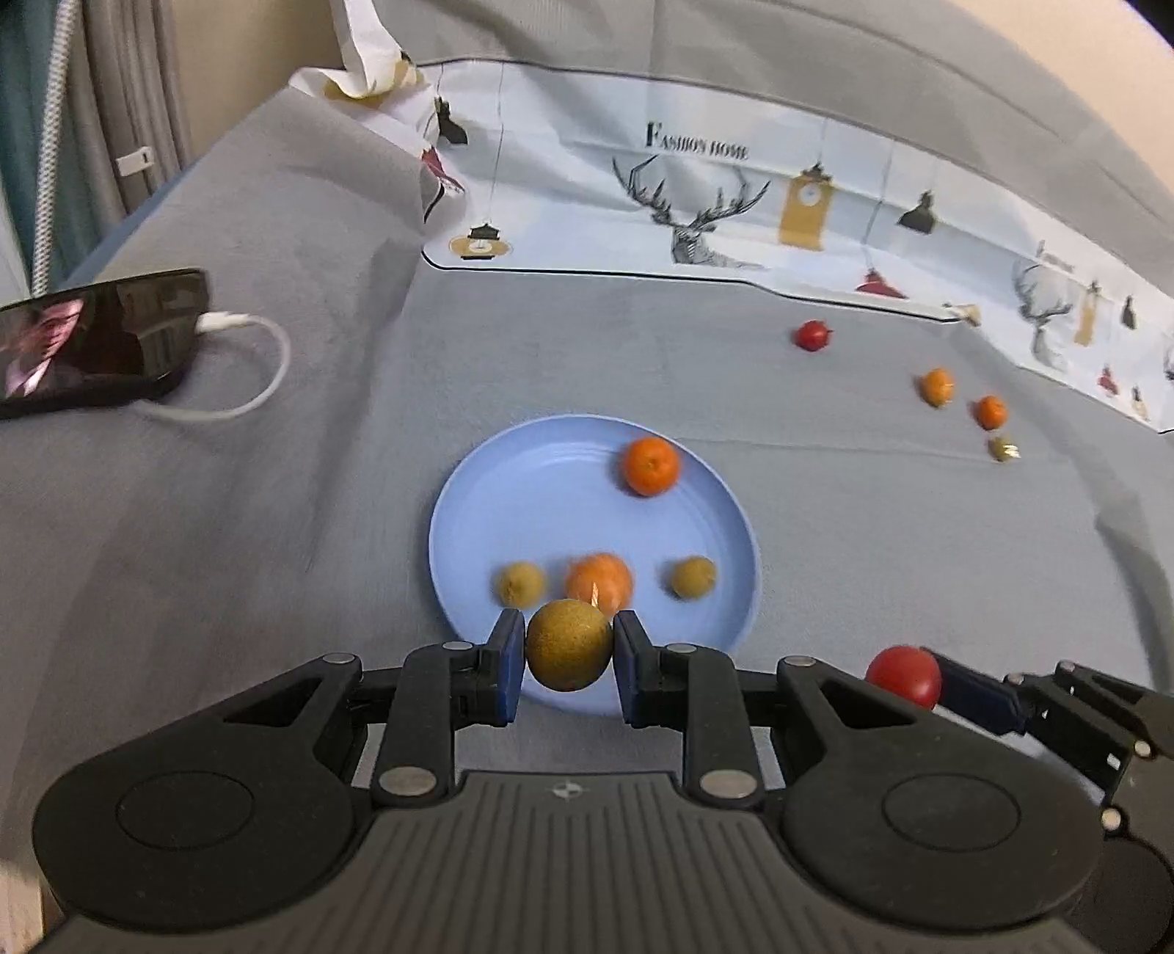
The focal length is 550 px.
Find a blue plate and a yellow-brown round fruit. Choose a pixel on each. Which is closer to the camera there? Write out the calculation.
Blue plate: pixel (544, 494), depth ≈ 34.8 cm
Yellow-brown round fruit: pixel (569, 634), depth ≈ 12.7 cm
Depths: 12.7 < 34.8
Answer: yellow-brown round fruit
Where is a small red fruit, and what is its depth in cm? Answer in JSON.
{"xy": [902, 671], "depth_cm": 16.0}
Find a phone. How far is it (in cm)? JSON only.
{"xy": [144, 336], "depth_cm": 17.4}
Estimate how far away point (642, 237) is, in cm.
56.2
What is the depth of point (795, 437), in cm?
42.3
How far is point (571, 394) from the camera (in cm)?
41.5
